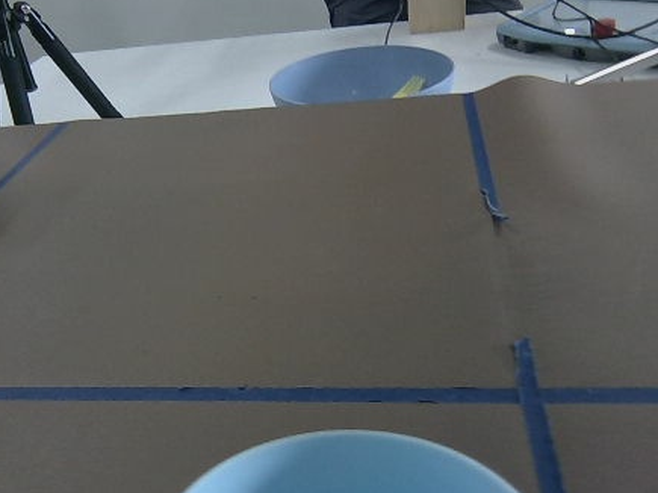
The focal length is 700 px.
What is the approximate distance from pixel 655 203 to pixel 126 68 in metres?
1.002

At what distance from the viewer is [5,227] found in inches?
20.47

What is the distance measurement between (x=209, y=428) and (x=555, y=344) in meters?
0.173

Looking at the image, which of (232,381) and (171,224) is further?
(171,224)

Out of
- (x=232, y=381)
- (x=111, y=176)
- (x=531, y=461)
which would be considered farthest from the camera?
(x=111, y=176)

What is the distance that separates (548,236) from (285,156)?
233mm

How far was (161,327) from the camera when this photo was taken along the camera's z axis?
0.392 m

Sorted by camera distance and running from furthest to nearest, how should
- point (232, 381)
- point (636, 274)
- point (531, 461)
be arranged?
point (636, 274)
point (232, 381)
point (531, 461)

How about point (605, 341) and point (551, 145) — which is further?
point (551, 145)

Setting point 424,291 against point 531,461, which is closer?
point 531,461

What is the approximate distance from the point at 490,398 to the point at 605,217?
0.602ft

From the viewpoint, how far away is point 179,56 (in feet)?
4.144

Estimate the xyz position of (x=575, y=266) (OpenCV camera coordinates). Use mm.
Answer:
(139, 12, 404)

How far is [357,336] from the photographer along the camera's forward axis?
36.9 cm

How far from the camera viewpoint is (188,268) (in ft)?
1.455

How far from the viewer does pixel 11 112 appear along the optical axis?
813mm

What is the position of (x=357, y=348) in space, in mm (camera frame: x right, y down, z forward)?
(15, 53, 360)

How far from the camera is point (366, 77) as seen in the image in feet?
2.738

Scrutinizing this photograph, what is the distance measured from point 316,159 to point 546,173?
17.5 cm

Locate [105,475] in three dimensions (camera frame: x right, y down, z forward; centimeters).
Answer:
(-9.8, 10.1, 30.1)

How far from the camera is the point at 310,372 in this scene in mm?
347

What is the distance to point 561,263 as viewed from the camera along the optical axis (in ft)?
1.341

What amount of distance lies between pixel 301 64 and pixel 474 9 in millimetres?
695
